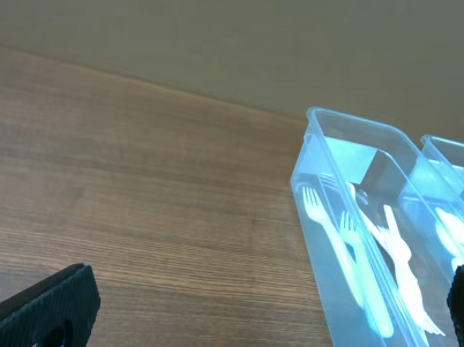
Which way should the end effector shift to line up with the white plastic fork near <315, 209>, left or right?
right
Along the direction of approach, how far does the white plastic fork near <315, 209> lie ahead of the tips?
around 249 millimeters
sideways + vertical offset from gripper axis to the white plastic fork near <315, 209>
right by 40 millimeters, then down by 151 millimeters
